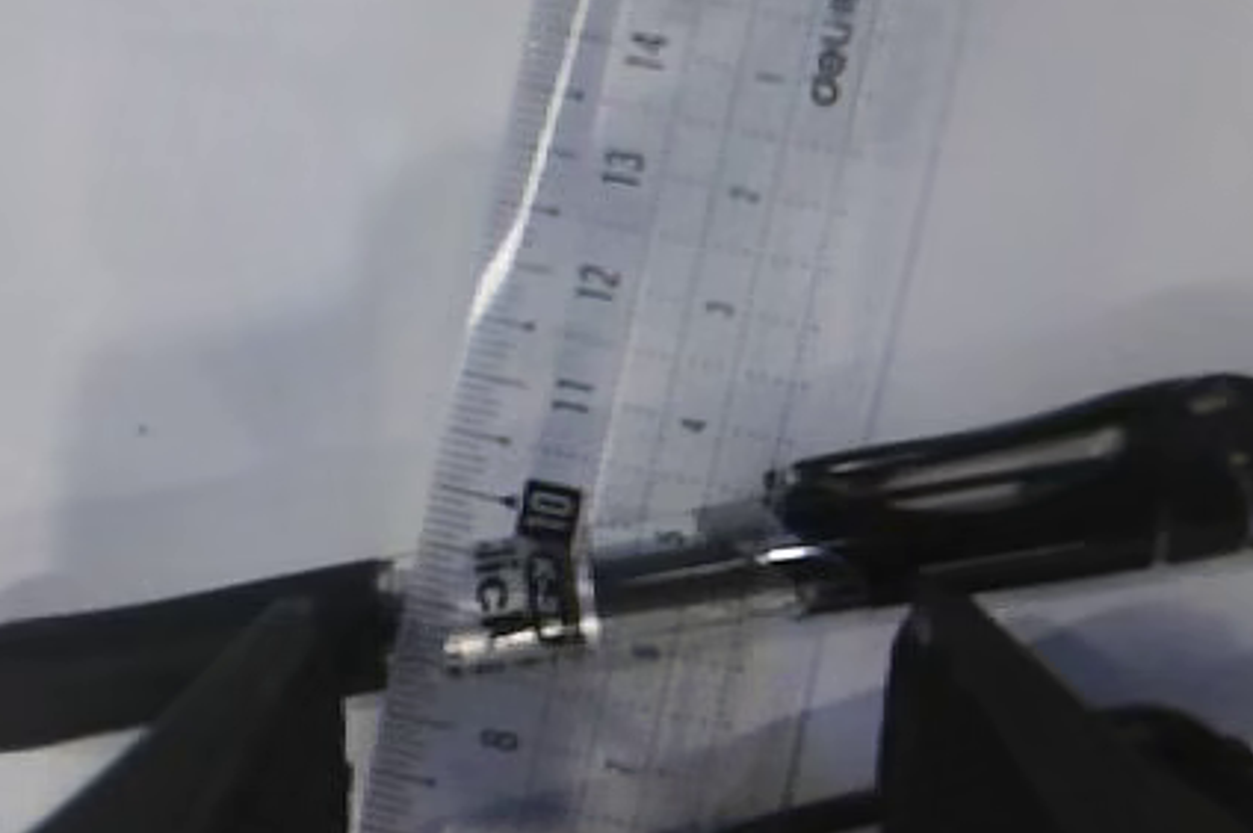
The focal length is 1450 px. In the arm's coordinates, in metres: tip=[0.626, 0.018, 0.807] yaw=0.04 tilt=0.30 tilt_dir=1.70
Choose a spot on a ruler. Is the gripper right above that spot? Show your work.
Ruler: at (740, 63)
Where the gripper would land: (604, 600)
Error right in the image ≈ 0.013 m
Error up in the image ≈ 0.049 m
Image right, in the arm's axes = (cos(yaw), sin(yaw)) = (cos(0.04), sin(0.04)) = (0.999, 0.040)
Image up, in the arm's axes = (-sin(yaw), cos(yaw)) = (-0.040, 0.999)
Move = error right × image right + error up × image up = 0.013 × (0.999, 0.040) + 0.049 × (-0.040, 0.999) = (0.011, 0.049) m
Target = tip + move = (0.626, 0.018) + (0.011, 0.049) = (0.637, 0.067) m
Distance to move = √(0.011² + 0.049²) = 0.050 m
Lined up (within 0.02 m)? 0.050 ≥ 0.02, so no
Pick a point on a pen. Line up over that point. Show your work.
Pen: at (1207, 465)
Where the gripper would land: (604, 600)
Error right in the image ≈ 0.054 m
Error up in the image ≈ 0.013 m
Image right, in the arm's axes = (cos(yaw), sin(yaw)) = (cos(0.04), sin(0.04)) = (0.999, 0.040)
Image up, in the arm's axes = (-sin(yaw), cos(yaw)) = (-0.040, 0.999)
Move = error right × image right + error up × image up = 0.054 × (0.999, 0.040) + 0.013 × (-0.040, 0.999) = (0.053, 0.015) m
Target = tip + move = (0.626, 0.018) + (0.053, 0.015) = (0.679, 0.033) m
Distance to move = √(0.053² + 0.015²) = 0.055 m
Lined up already (within 0.02 m)? 0.055 ≥ 0.02, so no
